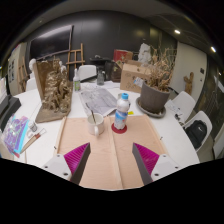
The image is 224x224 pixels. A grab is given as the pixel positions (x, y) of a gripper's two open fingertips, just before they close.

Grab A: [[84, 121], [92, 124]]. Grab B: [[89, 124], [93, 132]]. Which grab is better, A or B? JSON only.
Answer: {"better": "A", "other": "too_narrow"}

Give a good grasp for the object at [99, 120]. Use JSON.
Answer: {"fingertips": [[87, 125], [104, 124]]}

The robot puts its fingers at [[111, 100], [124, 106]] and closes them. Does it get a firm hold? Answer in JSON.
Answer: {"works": false, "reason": "misses"}

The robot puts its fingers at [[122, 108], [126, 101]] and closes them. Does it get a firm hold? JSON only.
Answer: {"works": false, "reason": "finger_hits_object"}

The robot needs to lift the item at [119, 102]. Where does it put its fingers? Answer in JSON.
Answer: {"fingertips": [[117, 96], [130, 103]]}

